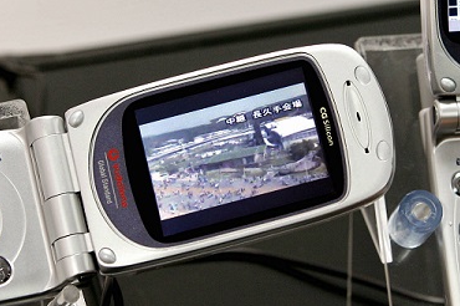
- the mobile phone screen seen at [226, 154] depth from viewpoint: 43.4 centimetres
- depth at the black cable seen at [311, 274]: 52.0 centimetres
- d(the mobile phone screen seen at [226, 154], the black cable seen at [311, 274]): 9.9 centimetres
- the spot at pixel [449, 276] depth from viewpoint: 44.8 centimetres
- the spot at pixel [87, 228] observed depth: 42.8 centimetres
